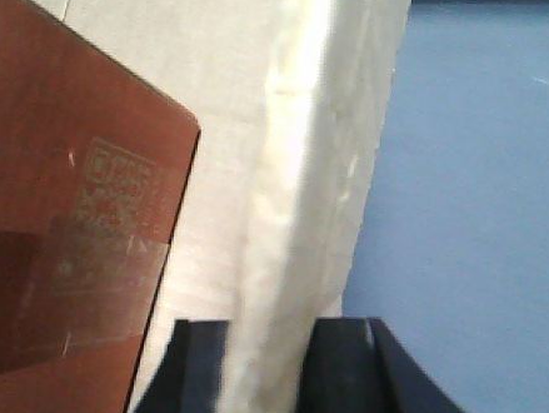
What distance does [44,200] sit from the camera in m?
0.194

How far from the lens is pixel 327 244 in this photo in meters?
0.108

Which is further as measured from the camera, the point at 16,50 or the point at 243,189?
the point at 243,189

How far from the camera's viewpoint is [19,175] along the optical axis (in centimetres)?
17.9

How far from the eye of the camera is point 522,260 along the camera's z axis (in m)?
0.565

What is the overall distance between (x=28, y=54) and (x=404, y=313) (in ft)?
1.388

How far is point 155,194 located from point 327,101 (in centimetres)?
18.1

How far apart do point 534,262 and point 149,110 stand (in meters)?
0.438

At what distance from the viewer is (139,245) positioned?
253 mm

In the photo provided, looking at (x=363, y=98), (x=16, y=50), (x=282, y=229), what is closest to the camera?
(x=282, y=229)

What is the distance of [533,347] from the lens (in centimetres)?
51.9

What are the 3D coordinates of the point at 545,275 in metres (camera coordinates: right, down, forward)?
(0.242, 0.062, 0.554)

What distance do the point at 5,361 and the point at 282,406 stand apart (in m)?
0.140

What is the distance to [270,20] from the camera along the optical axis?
288 millimetres

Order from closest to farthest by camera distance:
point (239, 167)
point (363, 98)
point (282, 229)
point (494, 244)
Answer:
point (282, 229) < point (363, 98) < point (239, 167) < point (494, 244)

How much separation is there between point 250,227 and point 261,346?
16mm

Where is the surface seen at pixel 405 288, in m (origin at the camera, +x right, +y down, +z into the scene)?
(0.115, 0.072, 0.542)

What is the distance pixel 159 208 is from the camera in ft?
0.858

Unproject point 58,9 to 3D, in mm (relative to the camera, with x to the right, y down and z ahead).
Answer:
(-105, -96, 300)

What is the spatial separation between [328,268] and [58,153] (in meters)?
0.116

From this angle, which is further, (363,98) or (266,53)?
(266,53)

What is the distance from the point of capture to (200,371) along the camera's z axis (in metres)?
0.094

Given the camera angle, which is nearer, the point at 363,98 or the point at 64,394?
the point at 363,98
